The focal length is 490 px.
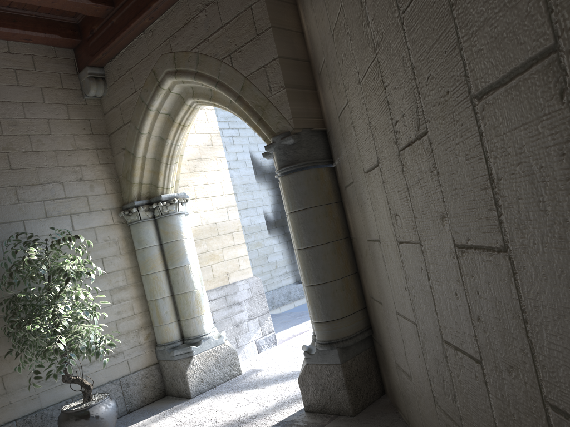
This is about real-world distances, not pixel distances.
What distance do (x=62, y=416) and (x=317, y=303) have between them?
195cm

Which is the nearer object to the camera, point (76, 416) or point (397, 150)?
point (397, 150)

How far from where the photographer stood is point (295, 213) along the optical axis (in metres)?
3.01

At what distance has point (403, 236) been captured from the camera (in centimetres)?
190

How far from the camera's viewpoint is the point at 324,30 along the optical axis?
2479 millimetres

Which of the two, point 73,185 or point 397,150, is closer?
point 397,150

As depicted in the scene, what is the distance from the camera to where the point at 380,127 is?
1875 millimetres

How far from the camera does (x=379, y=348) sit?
3052mm

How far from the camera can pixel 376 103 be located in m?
1.85

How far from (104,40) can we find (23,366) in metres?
2.56

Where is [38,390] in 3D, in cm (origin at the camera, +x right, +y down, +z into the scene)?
(-183, 115, 367)

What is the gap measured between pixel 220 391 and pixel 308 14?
9.76ft

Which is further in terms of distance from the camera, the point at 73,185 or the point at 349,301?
the point at 73,185

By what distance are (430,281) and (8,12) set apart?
3.83 meters

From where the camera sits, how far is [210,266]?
498 centimetres

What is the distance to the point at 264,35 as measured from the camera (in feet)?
9.82

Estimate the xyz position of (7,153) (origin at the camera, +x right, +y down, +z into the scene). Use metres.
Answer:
(-2.13, -0.64, 3.78)

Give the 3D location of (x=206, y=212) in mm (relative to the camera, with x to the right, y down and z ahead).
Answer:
(-806, -249, 5047)

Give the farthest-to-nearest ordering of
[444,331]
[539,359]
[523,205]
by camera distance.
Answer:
[444,331], [539,359], [523,205]

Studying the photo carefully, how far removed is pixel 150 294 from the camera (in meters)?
4.30

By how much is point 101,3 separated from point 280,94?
5.81ft

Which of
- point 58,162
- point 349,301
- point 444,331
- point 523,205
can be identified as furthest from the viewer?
point 58,162

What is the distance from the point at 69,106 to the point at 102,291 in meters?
1.60
